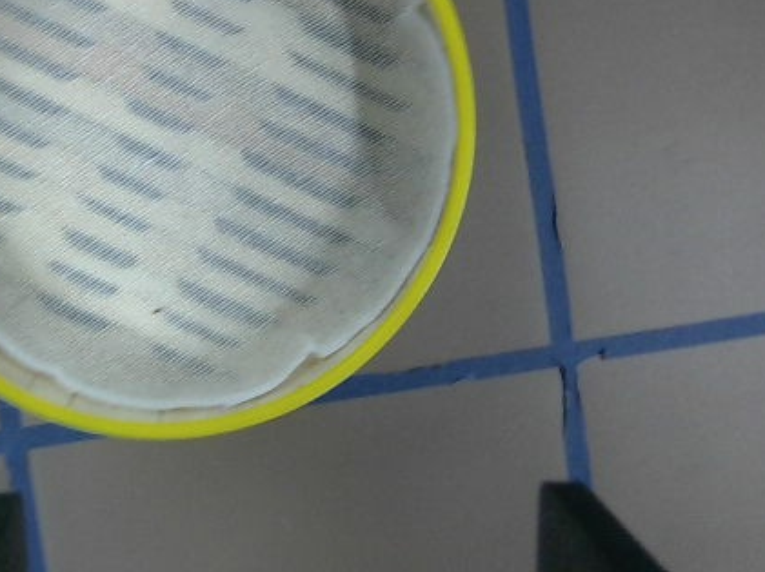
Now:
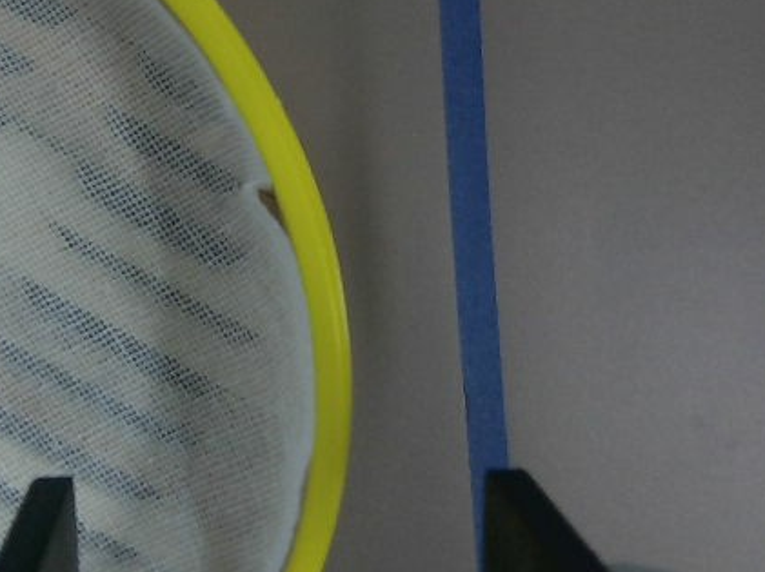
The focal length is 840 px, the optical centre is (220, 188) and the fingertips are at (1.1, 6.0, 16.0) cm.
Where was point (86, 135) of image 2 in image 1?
out of view
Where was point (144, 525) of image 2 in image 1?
[352, 217]
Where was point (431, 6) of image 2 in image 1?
out of view
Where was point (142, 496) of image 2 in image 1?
[349, 201]
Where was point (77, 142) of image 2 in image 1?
[299, 2]
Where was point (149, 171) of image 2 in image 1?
[341, 15]
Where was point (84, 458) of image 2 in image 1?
[315, 182]
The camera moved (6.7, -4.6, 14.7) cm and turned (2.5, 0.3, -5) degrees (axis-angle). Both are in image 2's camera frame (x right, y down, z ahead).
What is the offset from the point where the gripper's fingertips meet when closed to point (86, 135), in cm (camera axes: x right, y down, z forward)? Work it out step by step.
Match in image 1: out of view, so can't triangulate
Depth ≈ 18.4 cm
Right of the camera = (x - centre x) × depth / focal length = (86 - 220) × 18.4 / 840 = -2.9 cm
Down from the camera = (y - centre y) × depth / focal length = (135 - 188) × 18.4 / 840 = -1.2 cm
From the fingertips = (right, down, depth) - fingertips = (-2.9, -1.2, 18.4) - (1.1, 6.0, 16.0) = (-4.0, -7.2, 2.4) cm
Between the fingers? no
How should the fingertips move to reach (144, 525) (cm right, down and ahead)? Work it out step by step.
Match in image 1: (352, 217)
Lens distortion: small
Corrected for the turn = (352, 217) rotated by (-2.5, -0.3, 5) degrees = (343, 265)
Parallax in y = 265 - 525 = -260 px
Pixels from centre = 265 - 188 = 77 px
Depth = (focal length × move down - pixels from centre × move ahead) / parallax = (840 × (-4.6) - 77 × 14.7) / (-260) = (-3864 - 1131.9) / (-260) = -4995.9 / (-260) = 19.2 cm
Right of the camera = (x - centre x) × depth / focal length = (144 - 220) × 19.2 / 840 = -1.7 cm
Down from the camera = (y - centre y) × depth / focal length = (525 - 188) × 19.2 / 840 = 7.7 cm
From the fingertips = (right, down, depth) - fingertips = (-1.7, 7.7, 19.2) - (1.1, 6.0, 16.0) = (-2.8, 1.7, 3.2) cm
Between the fingers? no
